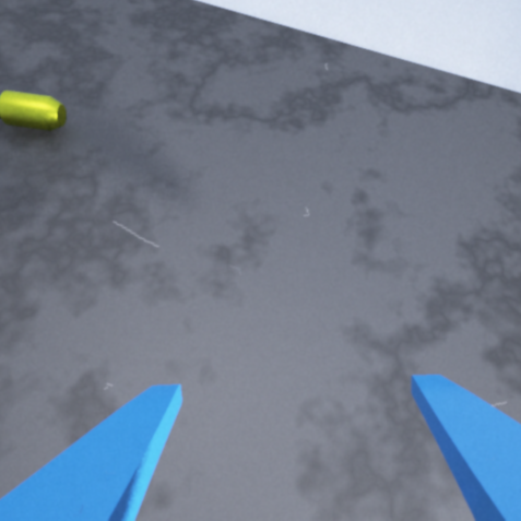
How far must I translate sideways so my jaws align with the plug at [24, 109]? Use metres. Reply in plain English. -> With respect to the gripper tips, the lateral displacement of the plug at [24, 109] is 0.152 metres left.
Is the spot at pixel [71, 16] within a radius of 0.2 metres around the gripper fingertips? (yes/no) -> No
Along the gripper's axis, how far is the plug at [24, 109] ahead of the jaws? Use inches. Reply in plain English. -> The approach depth from the fingertips to the plug at [24, 109] is about 6.2 inches.
